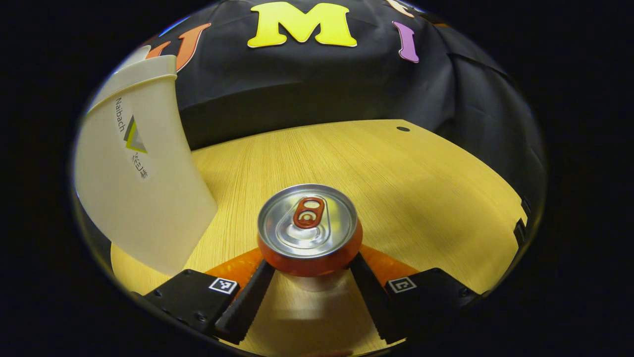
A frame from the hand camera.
the orange aluminium pop can @ (308, 231) or the wooden bench @ (421, 188) in front: The orange aluminium pop can
the point at (306, 217) distance from viewpoint: 8.6 cm
the orange aluminium pop can @ (308, 231) → the wooden bench @ (421, 188) length: 25.3 cm
the point at (392, 200) range from camera: 22.7 cm
3D distance between the point at (269, 148) and the point at (439, 109): 80.6 cm
